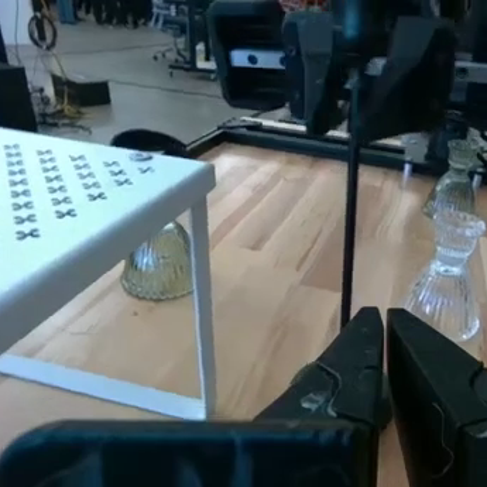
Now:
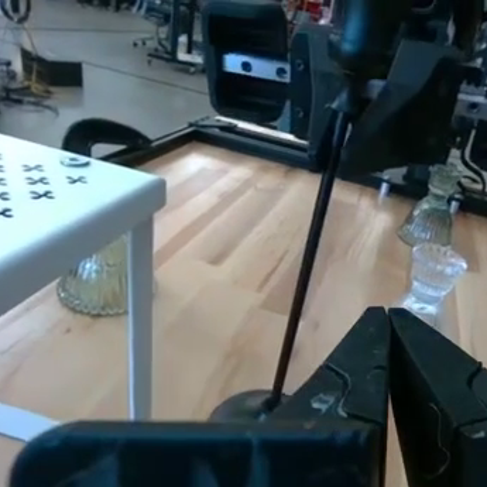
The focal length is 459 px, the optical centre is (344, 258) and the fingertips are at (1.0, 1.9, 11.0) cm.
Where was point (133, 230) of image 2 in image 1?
[192, 209]
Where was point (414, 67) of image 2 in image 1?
[411, 40]
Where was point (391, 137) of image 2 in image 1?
[397, 108]
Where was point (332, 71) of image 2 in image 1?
[325, 52]
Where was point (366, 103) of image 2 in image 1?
[372, 80]
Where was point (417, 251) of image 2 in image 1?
[437, 219]
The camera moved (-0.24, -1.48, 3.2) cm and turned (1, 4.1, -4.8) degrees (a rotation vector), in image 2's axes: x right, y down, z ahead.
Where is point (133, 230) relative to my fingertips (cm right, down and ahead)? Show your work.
Match in image 1: (192, 209)
Lens distortion: small
With the camera's turn undone = (192, 209) rotated by (-1, -4.1, 4.8) degrees = (159, 202)
Disparity in y = 202 − 230 = -28 px
Pixels from centre = 202 − 258 = -56 px
Depth = (focal length × move down − pixels from centre × move ahead) ÷ disparity = (459 × (-1.48) − (-56) × 3.2) ÷ (-28) = (-679.32 − (-179.2)) ÷ (-28) = -500.12 ÷ (-28) = 17.9 cm
Right of the camera = (x − centre x) × depth ÷ focal length = (133 − 344) × 17.9 ÷ 459 = -8.2 cm
Down from the camera = (y − centre y) × depth ÷ focal length = (230 − 258) × 17.9 ÷ 459 = -1.1 cm
From the fingertips = (right, down, depth) − fingertips = (-8.2, -1.1, 17.9) − (1.0, 1.9, 11.0) = (-9.2, -3.0, 6.9) cm
Between the fingers? no
